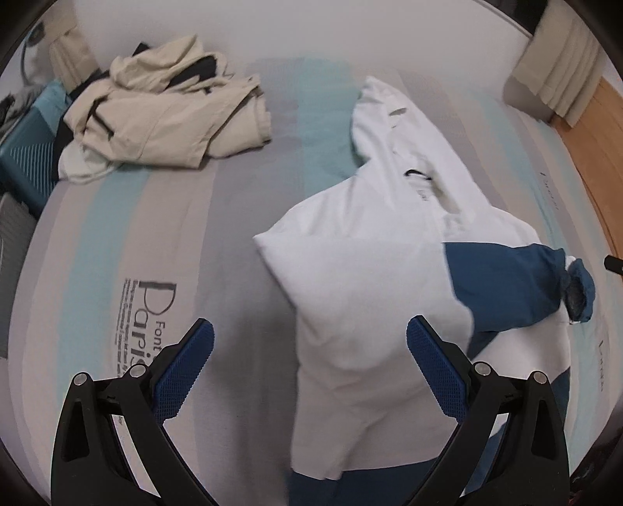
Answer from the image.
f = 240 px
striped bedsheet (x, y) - (117, 241)
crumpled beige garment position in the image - (164, 113)
